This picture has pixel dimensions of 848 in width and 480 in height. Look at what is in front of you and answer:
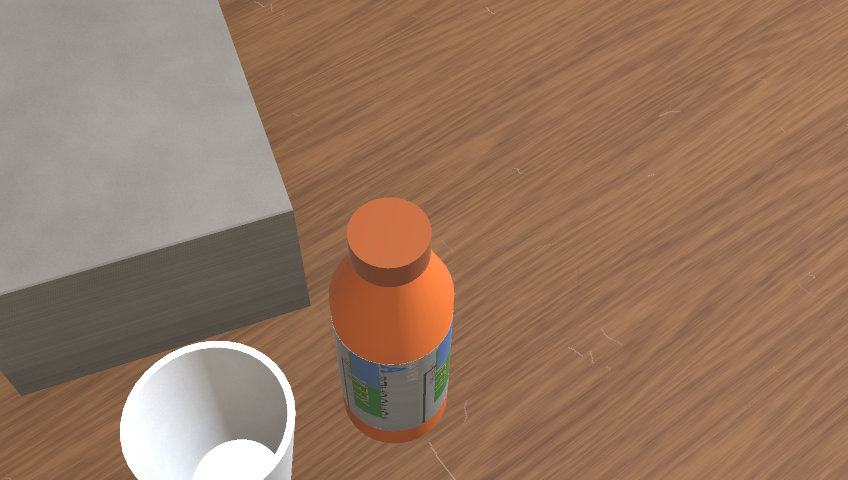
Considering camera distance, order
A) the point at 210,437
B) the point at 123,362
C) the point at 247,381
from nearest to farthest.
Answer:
the point at 247,381, the point at 210,437, the point at 123,362

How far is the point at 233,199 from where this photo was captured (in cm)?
41.7

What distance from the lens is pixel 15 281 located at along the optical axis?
15.49 inches

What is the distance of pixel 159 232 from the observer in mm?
407

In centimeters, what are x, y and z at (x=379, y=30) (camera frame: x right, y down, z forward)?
(-2.7, -12.7, 59.0)

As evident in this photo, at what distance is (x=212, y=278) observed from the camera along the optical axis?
435mm

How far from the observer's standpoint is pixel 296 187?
1.725ft

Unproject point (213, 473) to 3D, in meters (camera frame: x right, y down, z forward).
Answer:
(-0.094, 0.104, 0.435)

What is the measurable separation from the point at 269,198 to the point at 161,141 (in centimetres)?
5.9

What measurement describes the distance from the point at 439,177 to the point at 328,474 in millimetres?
175

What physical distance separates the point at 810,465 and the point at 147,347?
0.313m

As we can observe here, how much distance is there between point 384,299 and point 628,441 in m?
0.162

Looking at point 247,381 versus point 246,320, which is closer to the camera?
point 247,381

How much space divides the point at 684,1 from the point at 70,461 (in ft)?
1.443

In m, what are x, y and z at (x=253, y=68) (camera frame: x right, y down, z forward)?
(-0.100, -0.101, 0.572)

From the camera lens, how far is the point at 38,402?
1.499ft

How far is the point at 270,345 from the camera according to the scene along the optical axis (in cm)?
47.4

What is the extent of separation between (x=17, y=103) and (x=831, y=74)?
44.7cm

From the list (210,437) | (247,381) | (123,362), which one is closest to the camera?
(247,381)

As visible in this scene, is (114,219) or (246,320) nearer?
(114,219)

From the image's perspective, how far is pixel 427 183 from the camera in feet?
1.732

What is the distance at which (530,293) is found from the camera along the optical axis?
49.1 cm

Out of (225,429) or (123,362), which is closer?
(225,429)
